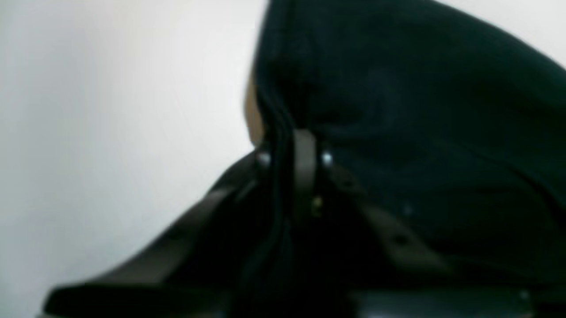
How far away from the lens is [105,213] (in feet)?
0.38

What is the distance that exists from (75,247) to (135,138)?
5.8 cm

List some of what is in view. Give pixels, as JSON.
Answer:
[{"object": "black cloth", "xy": [420, 110]}]

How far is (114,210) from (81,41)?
0.313 feet

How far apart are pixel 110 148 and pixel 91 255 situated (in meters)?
0.05

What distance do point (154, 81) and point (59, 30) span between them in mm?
61

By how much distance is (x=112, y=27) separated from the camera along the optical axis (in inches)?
5.28

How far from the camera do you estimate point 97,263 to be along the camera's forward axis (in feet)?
0.37

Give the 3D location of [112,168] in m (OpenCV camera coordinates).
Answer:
(-0.088, 0.003, 0.120)

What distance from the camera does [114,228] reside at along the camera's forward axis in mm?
115

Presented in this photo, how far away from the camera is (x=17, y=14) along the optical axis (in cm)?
12.9

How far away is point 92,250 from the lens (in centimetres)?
11.2

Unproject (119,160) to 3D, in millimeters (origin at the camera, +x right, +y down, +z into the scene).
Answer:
(-85, -1, 121)

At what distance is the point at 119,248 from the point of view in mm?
114

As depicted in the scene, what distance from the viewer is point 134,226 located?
0.381ft
